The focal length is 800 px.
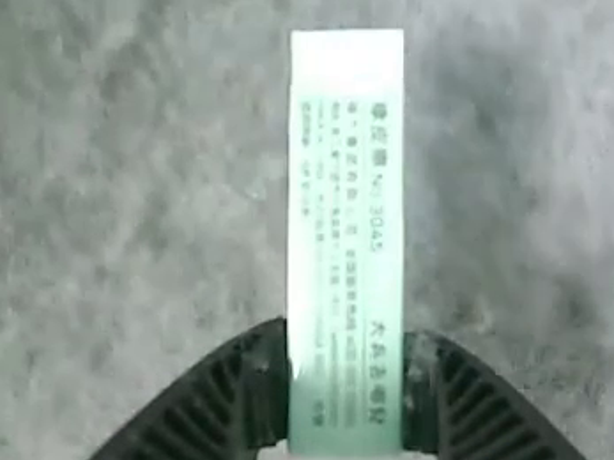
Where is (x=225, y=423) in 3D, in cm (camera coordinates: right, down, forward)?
(-1.1, 2.6, 10.9)

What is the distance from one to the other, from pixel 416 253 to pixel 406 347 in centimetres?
4.3

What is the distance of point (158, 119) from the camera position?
0.169 meters

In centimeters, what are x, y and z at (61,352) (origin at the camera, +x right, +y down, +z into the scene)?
(-5.0, 2.5, 17.2)

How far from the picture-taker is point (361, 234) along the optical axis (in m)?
0.122

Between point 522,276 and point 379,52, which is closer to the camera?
point 379,52

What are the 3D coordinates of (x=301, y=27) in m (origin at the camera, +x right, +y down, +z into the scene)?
(-0.001, -0.042, 0.166)

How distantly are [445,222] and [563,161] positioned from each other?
1.09 inches

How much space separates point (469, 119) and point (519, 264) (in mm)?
32

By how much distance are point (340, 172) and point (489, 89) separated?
0.181 feet

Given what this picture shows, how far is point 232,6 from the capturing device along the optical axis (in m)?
0.167

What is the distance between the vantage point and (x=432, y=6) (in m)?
0.163

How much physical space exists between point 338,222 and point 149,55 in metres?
0.069

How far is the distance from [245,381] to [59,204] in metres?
0.075

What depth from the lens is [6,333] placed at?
0.174 metres

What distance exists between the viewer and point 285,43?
0.166 meters

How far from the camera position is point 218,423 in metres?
0.108

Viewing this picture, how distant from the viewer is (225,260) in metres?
0.168

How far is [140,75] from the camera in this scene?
0.170 meters

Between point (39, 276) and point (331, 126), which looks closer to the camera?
point (331, 126)

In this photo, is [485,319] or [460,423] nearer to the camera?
[460,423]
